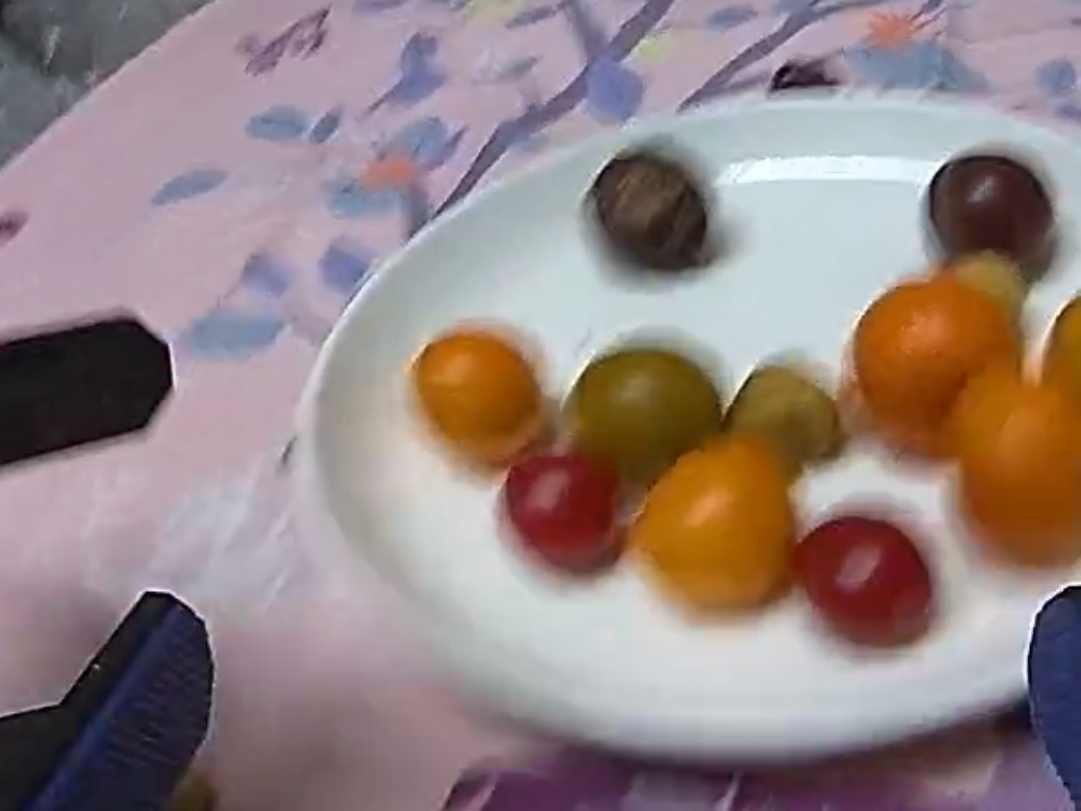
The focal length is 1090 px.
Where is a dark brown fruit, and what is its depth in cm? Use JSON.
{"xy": [649, 209], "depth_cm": 35.0}
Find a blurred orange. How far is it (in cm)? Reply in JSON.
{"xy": [1026, 454], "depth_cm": 21.0}
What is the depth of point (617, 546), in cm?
26.1
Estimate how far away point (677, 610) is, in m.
0.24
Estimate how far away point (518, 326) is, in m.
0.34
